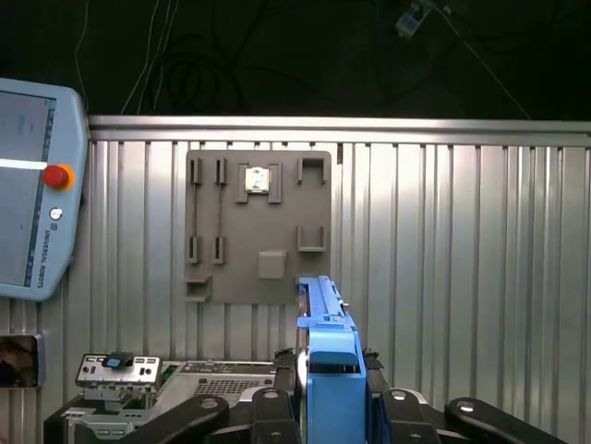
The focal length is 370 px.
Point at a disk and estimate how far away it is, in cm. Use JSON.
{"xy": [328, 355], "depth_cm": 13.5}
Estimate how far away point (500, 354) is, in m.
0.527
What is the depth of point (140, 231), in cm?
53.2
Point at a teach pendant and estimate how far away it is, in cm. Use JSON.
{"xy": [28, 185], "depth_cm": 49.9}
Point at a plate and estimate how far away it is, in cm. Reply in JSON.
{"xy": [259, 227], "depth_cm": 52.2}
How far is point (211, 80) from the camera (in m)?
1.368
